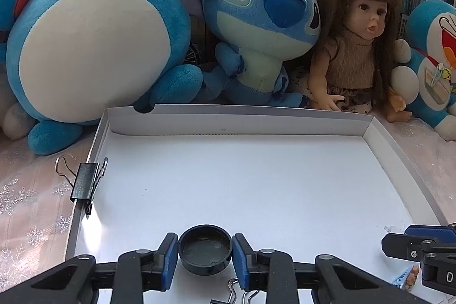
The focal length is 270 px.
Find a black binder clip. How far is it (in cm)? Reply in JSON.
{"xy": [236, 299], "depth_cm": 15.6}
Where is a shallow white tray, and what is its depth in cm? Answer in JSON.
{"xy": [240, 121], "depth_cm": 25.8}
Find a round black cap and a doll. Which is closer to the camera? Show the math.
Round black cap: at (205, 254), depth ≈ 15.7 cm
Doll: at (355, 49), depth ≈ 28.8 cm
Depths: 15.7 < 28.8
Closer: round black cap
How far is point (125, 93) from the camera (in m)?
0.23
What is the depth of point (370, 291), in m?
0.06
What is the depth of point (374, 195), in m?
0.22
